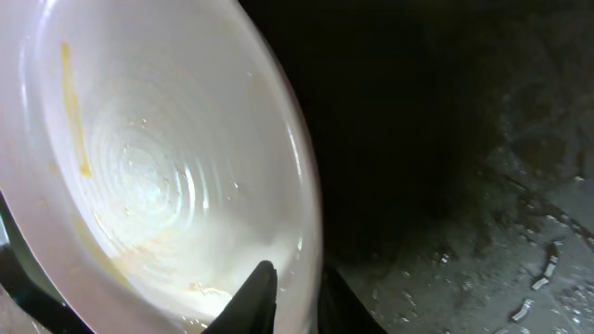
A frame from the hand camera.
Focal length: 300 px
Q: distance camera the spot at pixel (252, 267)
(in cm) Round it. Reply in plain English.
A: The spot at pixel (252, 267) has a depth from the camera of 11 cm.
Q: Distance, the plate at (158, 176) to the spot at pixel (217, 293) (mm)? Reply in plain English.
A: The segment joining the plate at (158, 176) and the spot at pixel (217, 293) has a length of 55 mm.
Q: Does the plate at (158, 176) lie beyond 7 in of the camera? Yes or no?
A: no
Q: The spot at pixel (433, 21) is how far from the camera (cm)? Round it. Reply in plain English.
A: The spot at pixel (433, 21) sits 7 cm from the camera.
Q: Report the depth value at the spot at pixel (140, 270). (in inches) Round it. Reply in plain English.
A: The estimated depth of the spot at pixel (140, 270) from the camera is 6 in.
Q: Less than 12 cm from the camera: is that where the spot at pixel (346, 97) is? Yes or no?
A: yes
